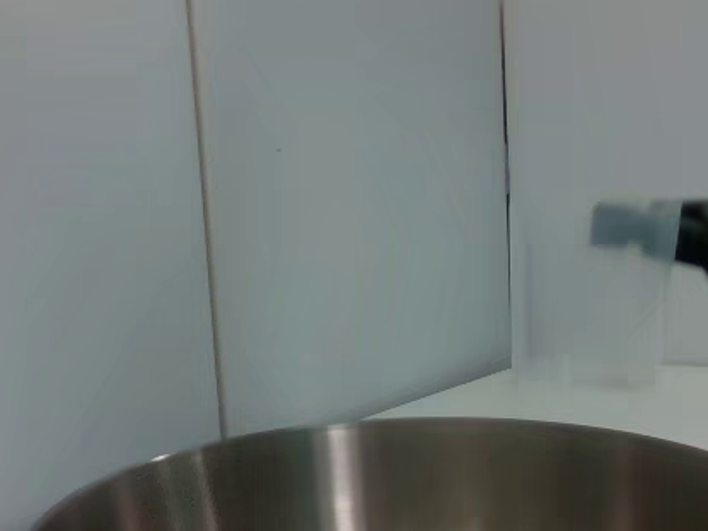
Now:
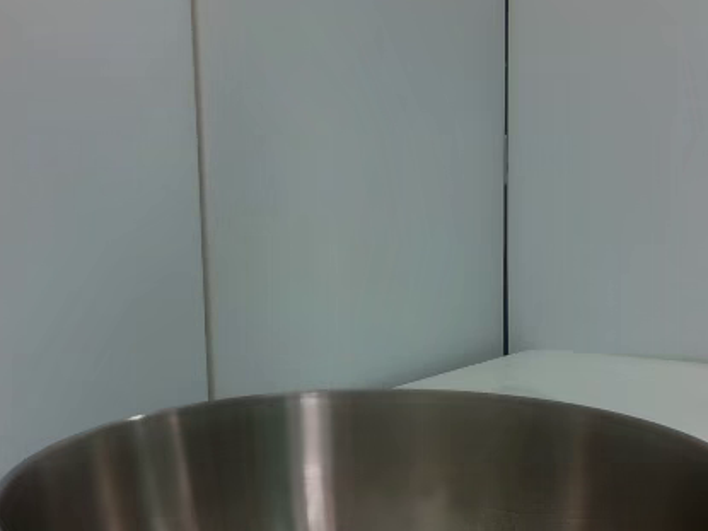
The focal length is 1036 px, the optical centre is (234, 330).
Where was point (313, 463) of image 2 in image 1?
[342, 497]
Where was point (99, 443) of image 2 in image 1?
[124, 487]
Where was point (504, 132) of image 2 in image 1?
[512, 140]
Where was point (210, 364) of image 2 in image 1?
[226, 388]
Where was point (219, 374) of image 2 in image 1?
[229, 393]
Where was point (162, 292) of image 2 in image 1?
[175, 318]
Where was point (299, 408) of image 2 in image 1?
[326, 441]
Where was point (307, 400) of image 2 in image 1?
[335, 432]
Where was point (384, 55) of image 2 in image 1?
[390, 68]
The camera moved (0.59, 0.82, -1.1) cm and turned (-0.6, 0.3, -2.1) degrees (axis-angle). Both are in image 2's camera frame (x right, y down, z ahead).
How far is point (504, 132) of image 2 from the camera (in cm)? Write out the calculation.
In image 1: (512, 140)
Lens distortion: small
With the camera's turn undone = (512, 140) rotated by (0.6, -0.3, 2.1) degrees = (514, 139)
Parallax in x = 514 - 504 = 10 px
Pixels from centre = 514 - 234 = 280 px
Depth = (focal length · move right - pixels from centre · move ahead) / parallax = (1036 · 0.59 - 280 · (-1.1)) / 10 = (611.24 - (-308)) / 10 = 919.24 / 10 = 91.9 cm
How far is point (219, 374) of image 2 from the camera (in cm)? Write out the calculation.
In image 1: (229, 393)
Lens distortion: small
With the camera's turn undone = (229, 393) rotated by (0.6, -0.3, 2.1) degrees = (221, 382)
Parallax in y = 382 - 374 = 8 px, too small to triangulate
Depth by eye ≈ 71.6 cm
